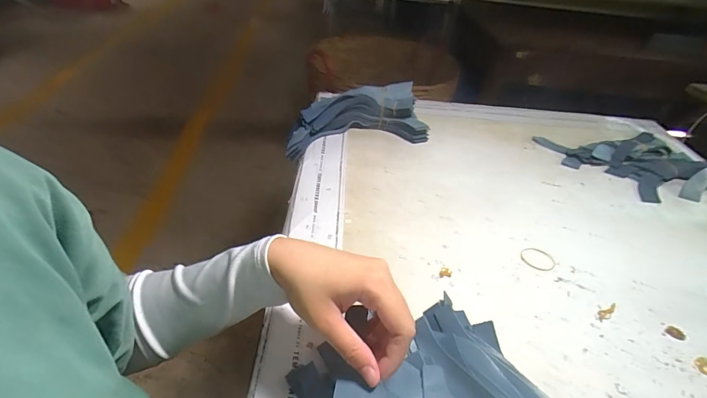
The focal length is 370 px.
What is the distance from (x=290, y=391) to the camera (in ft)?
1.005

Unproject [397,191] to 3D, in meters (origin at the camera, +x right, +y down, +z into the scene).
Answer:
(0.063, -0.011, 0.532)

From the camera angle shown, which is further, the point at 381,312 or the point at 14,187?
the point at 381,312

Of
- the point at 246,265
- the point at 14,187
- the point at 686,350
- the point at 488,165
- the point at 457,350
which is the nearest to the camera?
the point at 14,187

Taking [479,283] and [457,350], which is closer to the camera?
[457,350]

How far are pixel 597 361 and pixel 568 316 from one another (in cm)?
5.0

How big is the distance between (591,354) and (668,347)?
88 mm

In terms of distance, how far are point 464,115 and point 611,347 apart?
501mm

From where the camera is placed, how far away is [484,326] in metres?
0.335

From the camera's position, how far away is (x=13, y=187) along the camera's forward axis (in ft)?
0.583

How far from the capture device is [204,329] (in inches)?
12.71

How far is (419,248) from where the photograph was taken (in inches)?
17.61

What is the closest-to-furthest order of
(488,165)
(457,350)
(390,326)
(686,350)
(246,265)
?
(390,326), (246,265), (457,350), (686,350), (488,165)

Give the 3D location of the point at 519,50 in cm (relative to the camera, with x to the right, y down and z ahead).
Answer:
(70.2, -62.7, 155.7)

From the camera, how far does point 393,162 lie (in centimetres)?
58.5

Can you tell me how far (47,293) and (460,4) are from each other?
2364mm

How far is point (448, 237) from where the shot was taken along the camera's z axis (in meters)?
0.465

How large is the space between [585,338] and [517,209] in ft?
0.640

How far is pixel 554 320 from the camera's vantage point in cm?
38.4

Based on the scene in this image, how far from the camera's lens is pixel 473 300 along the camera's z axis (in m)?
0.398

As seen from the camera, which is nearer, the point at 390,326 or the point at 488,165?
the point at 390,326

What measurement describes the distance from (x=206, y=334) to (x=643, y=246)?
54.1 centimetres

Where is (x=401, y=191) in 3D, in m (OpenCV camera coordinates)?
(0.070, -0.011, 0.532)
